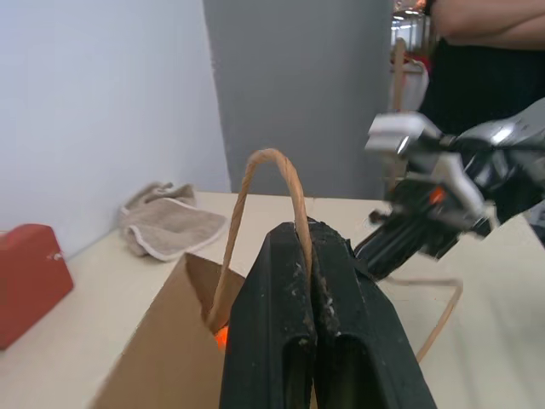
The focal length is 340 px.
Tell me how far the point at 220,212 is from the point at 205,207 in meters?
0.049

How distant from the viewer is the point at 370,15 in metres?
0.857

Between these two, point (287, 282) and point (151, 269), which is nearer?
point (287, 282)

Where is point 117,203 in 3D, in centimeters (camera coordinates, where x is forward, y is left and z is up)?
(70.1, 32.4, 0.6)

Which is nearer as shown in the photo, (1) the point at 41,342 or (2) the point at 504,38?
(1) the point at 41,342

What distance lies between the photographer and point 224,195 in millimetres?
789

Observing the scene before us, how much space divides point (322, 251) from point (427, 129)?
8.40 inches

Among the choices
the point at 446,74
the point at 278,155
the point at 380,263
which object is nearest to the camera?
the point at 278,155

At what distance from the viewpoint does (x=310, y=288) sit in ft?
0.216

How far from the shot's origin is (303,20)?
86.7 cm

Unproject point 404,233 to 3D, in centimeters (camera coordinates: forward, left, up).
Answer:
(24.8, -9.7, -2.0)

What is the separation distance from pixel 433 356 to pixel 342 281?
356mm

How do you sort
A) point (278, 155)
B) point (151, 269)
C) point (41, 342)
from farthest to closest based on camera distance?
point (151, 269), point (41, 342), point (278, 155)

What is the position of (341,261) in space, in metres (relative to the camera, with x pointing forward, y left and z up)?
(0.070, -0.014, -0.011)

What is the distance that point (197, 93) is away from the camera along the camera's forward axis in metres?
0.894

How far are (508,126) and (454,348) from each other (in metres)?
0.235

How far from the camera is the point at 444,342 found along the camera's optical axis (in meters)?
0.362

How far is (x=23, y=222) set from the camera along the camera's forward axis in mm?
536

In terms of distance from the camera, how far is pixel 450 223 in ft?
0.789

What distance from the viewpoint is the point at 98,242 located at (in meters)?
0.658

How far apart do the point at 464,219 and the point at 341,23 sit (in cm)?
79.4
